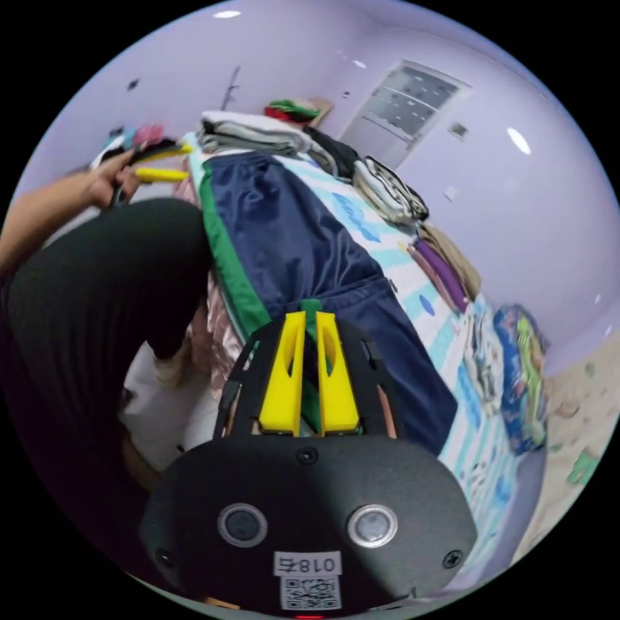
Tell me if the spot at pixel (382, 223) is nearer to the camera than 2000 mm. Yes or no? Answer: yes
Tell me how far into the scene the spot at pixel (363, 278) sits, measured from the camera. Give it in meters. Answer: 0.383 m
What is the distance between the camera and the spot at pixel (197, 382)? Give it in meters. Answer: 0.723 m
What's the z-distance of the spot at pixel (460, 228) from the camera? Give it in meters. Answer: 1.275 m
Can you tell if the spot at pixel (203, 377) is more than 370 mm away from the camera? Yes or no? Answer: yes
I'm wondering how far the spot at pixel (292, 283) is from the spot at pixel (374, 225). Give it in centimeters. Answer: 57.1 cm
